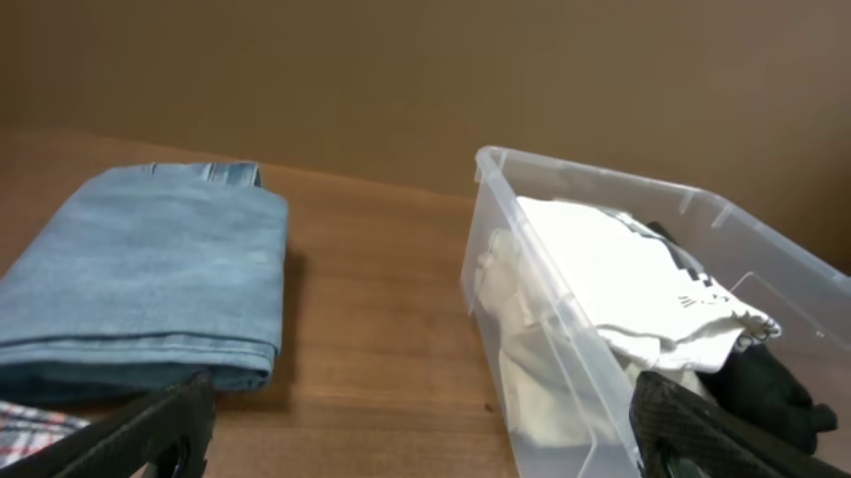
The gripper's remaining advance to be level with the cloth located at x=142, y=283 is 7 inches.
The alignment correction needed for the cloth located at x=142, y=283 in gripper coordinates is 7 inches to the left and 3 inches down.
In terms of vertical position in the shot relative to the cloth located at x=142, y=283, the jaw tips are further down.
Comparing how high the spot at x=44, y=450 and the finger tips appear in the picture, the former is lower.
